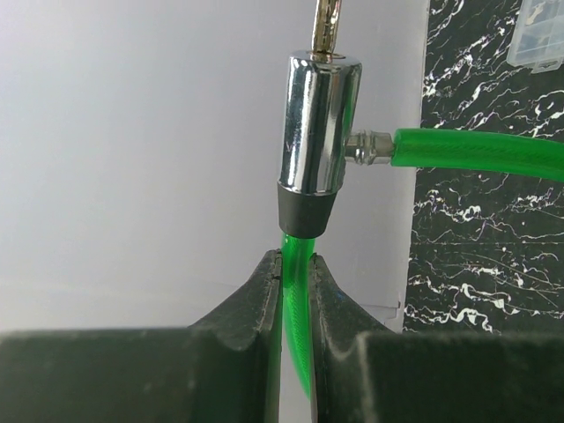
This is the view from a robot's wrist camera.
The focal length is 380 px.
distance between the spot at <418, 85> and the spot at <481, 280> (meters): 0.486
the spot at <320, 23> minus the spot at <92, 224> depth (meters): -0.580
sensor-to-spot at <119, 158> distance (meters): 0.699
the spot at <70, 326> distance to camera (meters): 0.666
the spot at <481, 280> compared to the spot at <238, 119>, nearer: spot at <481, 280>
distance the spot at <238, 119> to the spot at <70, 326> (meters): 0.477
